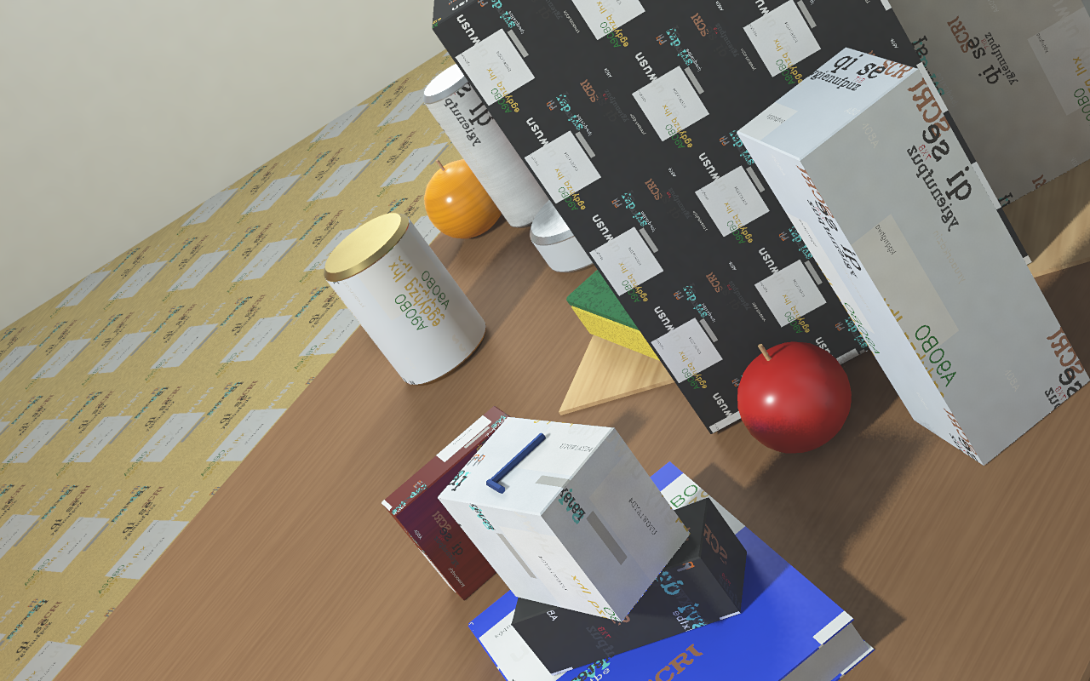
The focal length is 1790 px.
which is deeper pixel (x=674, y=366) or pixel (x=470, y=326) Answer: pixel (x=470, y=326)
depth from camera for the box at (x=567, y=517) Answer: 81.2 cm
Compared with the hex key at (x=513, y=464), is the can at (x=484, y=147) closer to the camera? Reply YES or NO. Answer: NO
how far between the can at (x=484, y=147) and the hex key at (x=513, y=464) Answer: 58.3 cm
Which one is more distant from the lens: pixel (x=613, y=232) or pixel (x=450, y=199)? Answer: pixel (x=450, y=199)
What is the depth value of pixel (x=251, y=49)? Answer: 450.5 cm
Which of these is closer to the viewer: pixel (x=1055, y=292) or pixel (x=381, y=514)? Answer: pixel (x=1055, y=292)
In the actual world, pixel (x=450, y=199) is how far from the box at (x=567, y=517)? Answer: 66.3 cm
